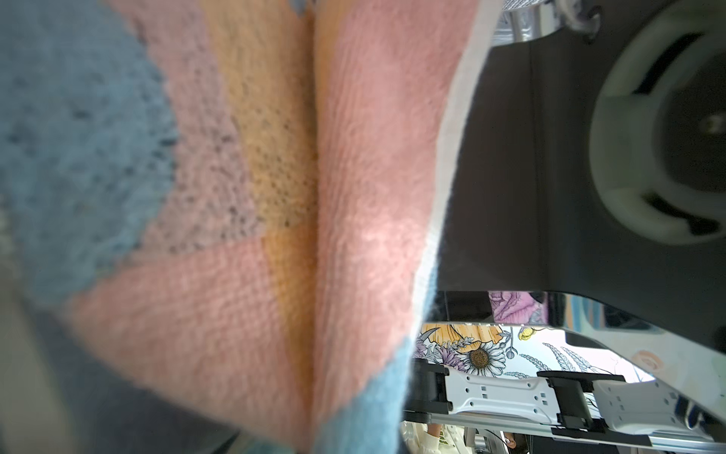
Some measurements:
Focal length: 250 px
**Question:** Find the real distance, not the image one, between pixel (562, 70) and pixel (574, 164). Report lengths in inches.
**Answer:** 1.8

**Question:** What distance is pixel (636, 281) from the camera at in inches?
**Answer:** 4.1

**Question:** Pixel (419, 394) and pixel (519, 189): which is further from the camera?
**Answer:** pixel (419, 394)

**Question:** At what distance from the camera does pixel (574, 164) appear in inches?
**Answer:** 5.1

**Question:** Would pixel (630, 345) be more than 10 inches from the camera in this shot?
**Answer:** no

**Question:** For this image, determine the depth of pixel (562, 70). Report lengths in inches.
**Answer:** 5.2

**Question:** quick q: pixel (494, 255) under 10 inches from the cam?
**Answer:** yes

**Question:** Find the distance between pixel (419, 394) and pixel (494, 255). Report lengths in inches.
**Answer:** 14.5

